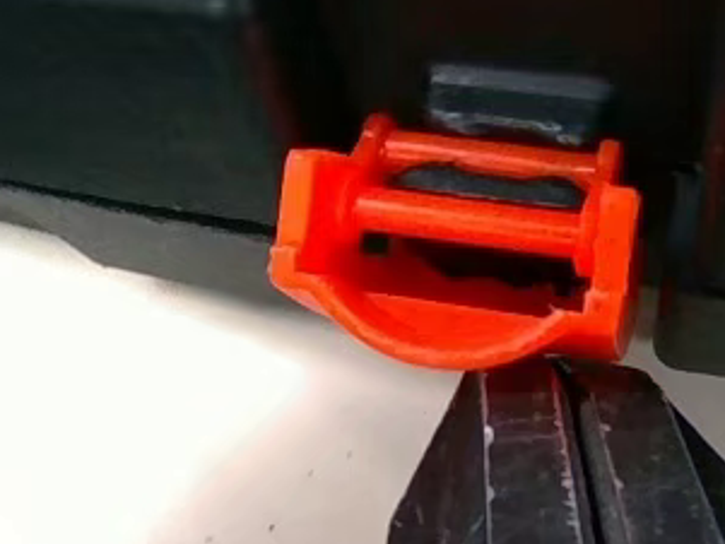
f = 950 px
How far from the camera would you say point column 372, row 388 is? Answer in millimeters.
118
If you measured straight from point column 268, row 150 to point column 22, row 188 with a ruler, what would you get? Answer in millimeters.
46
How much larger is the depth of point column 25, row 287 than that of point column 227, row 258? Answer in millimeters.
28
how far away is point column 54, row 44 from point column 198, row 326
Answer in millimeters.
59
